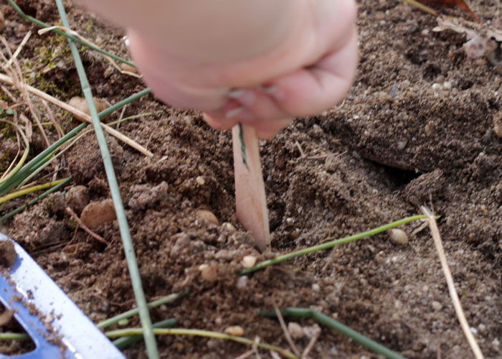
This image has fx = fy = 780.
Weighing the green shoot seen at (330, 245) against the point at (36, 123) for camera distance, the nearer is the green shoot seen at (330, 245).
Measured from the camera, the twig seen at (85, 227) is 397 millimetres away.
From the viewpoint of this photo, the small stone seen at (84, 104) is 463 millimetres away.
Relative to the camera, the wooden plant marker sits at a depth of 377 millimetres.
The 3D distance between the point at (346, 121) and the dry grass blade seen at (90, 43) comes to 164 millimetres.
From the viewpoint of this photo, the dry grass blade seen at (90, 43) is 479 millimetres away.
